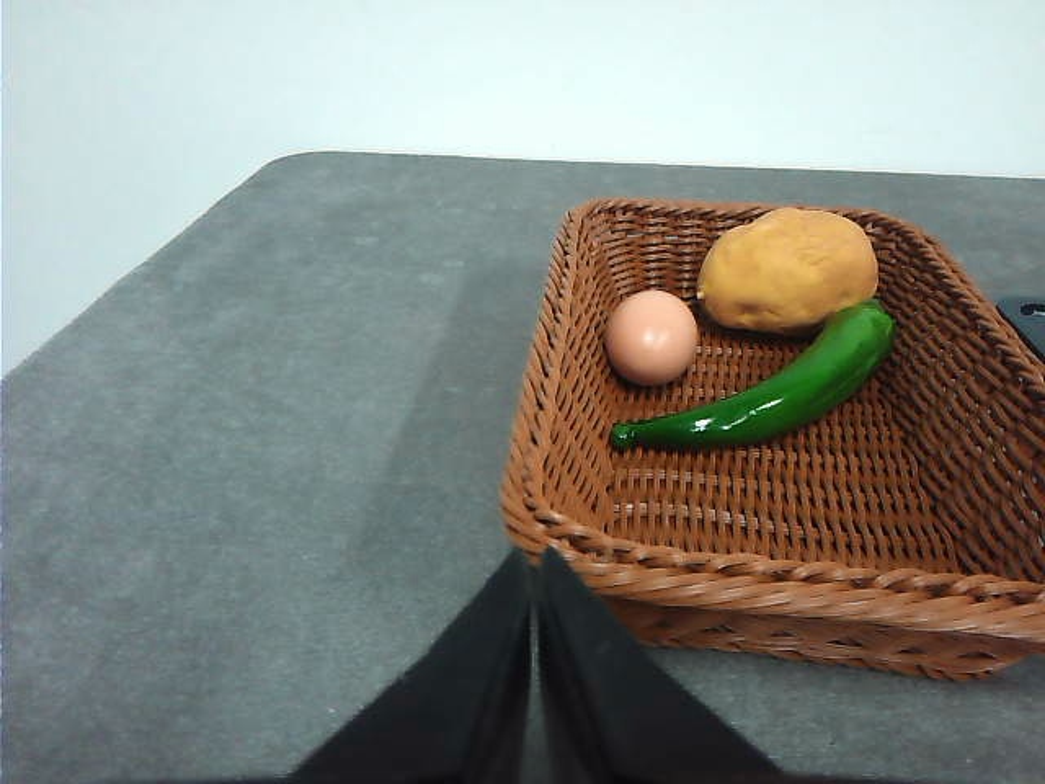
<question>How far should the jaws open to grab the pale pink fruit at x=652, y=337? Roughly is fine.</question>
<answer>~0.04m</answer>
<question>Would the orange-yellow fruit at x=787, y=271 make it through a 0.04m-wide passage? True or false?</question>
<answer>false</answer>
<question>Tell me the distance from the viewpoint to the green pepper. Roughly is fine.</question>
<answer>~0.31m</answer>
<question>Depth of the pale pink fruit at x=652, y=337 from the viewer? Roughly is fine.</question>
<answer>~0.34m</answer>
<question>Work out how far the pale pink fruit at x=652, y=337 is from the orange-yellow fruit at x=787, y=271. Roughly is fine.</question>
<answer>~0.08m</answer>
